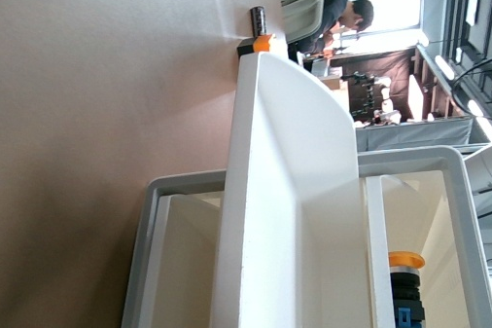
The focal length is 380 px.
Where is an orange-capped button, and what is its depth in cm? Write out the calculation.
Location: (408, 304)
Opposite edges: (393, 306), (422, 305)
Apparent size = √((422 - 393)² + (306 - 305)²) = 29 px
Physical size ≈ 2.1 cm
Depth = focal length × physical size / apparent size = 380 × 2.1 / 29 = 27.5 cm
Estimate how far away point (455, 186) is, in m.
0.301
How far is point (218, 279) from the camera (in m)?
0.162
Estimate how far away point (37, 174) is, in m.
0.249
